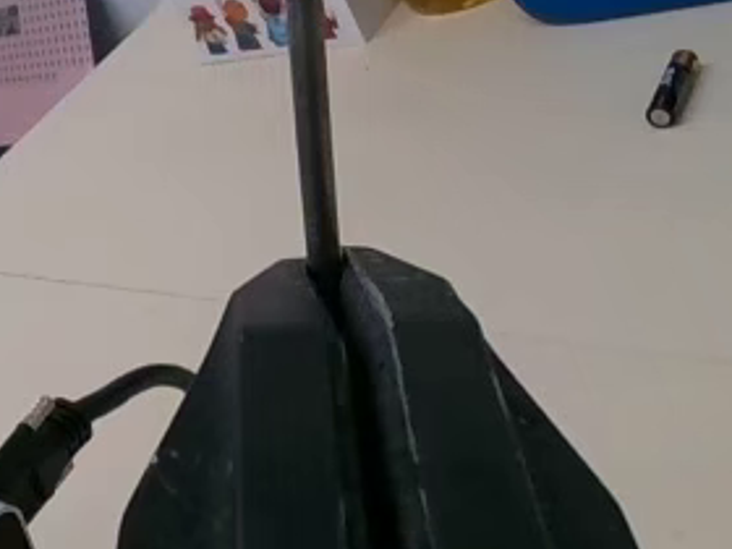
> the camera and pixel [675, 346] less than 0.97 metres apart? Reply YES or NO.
YES
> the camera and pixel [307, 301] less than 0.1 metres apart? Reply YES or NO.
YES
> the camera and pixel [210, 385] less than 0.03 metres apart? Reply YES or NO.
NO
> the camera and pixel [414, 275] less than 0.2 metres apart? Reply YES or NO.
YES
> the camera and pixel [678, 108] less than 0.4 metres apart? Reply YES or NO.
NO
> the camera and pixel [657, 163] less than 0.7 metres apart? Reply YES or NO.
YES
